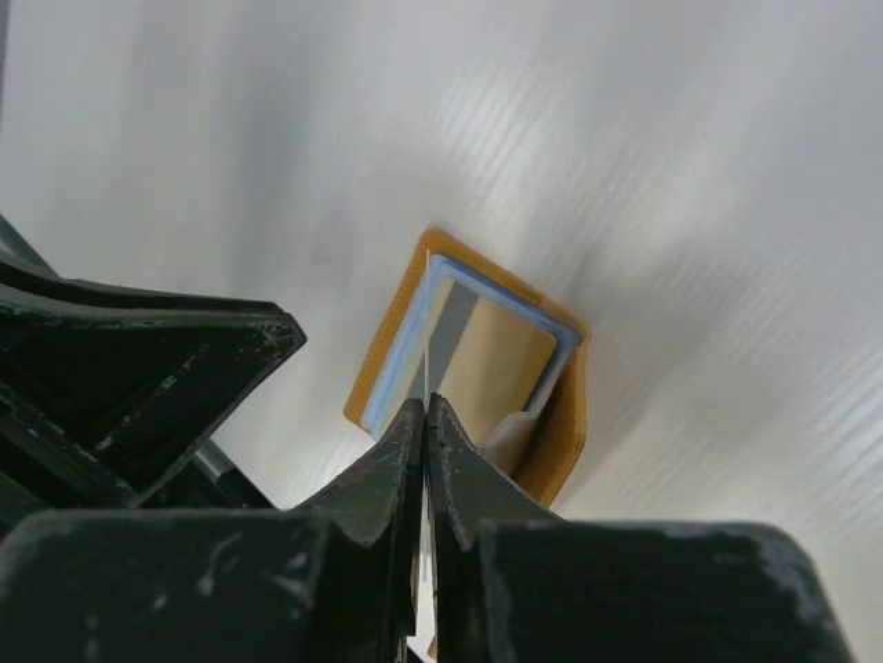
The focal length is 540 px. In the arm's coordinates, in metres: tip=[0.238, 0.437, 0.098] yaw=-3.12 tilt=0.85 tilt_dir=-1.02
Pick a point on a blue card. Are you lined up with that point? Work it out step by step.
Blue card: at (398, 346)
Where the gripper would land, going straight down: (524, 361)
Offset right in the image ~ -0.062 m
Offset up in the image ~ -0.001 m
Image right, in the arm's axes = (cos(yaw), sin(yaw)) = (cos(-3.12), sin(-3.12)) = (-1.000, -0.022)
Image up, in the arm's axes = (-sin(yaw), cos(yaw)) = (0.022, -1.000)
Move = offset right * image right + offset up * image up = -0.062 * (-1.000, -0.022) + (-0.001) * (0.022, -1.000) = (0.062, 0.002) m
Goal = tip + move = (0.238, 0.437) + (0.062, 0.002) = (0.300, 0.439) m
Distance to move = sqrt(0.062**2 + 0.002**2) = 0.062 m
Lined up (within 0.02 m)? 0.062 >= 0.02, so no
